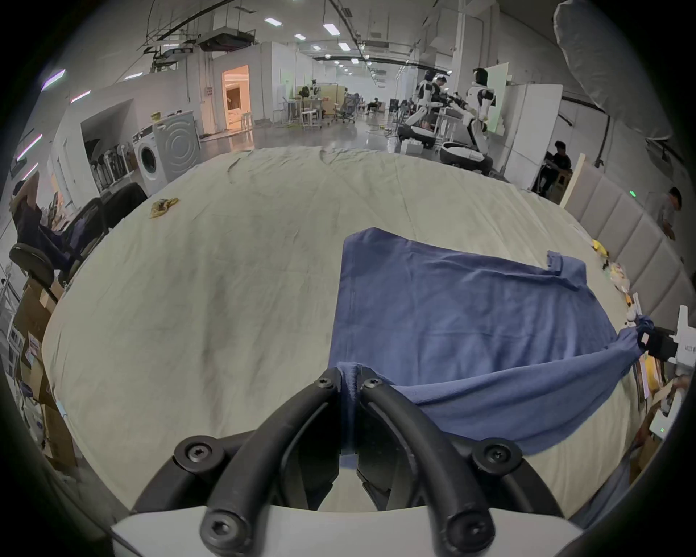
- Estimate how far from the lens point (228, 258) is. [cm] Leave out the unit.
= 28.2
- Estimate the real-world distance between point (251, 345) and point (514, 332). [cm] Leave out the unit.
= 33.4
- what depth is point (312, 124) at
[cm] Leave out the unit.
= 401.8
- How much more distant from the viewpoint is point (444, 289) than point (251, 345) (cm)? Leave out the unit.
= 5.8
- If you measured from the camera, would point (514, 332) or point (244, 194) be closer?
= point (514, 332)
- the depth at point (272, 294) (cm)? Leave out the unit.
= 24.4
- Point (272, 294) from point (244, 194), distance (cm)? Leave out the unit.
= 33.9
